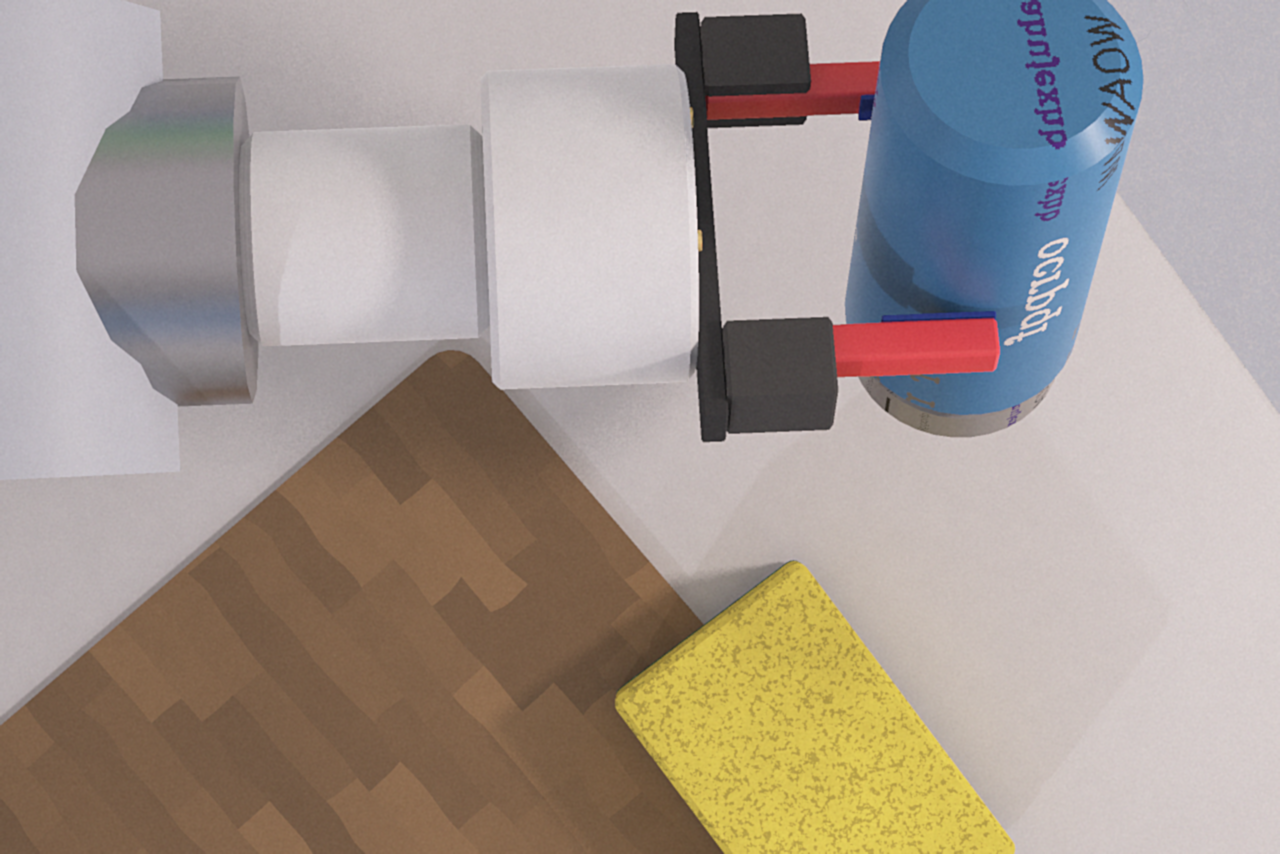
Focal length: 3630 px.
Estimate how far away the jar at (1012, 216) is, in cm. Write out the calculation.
Actual span ≈ 5.9 cm
Edges: (860, 194), (1105, 230)
Span in pixels = √((1105 - 860)² + (230 - 194)²) = 248 px
Distance = focal length · actual span / span in pixels = 3630 · 5.9 / 248 = 86.4 cm
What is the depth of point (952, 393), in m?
0.91
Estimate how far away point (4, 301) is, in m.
0.83
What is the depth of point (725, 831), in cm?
101.1
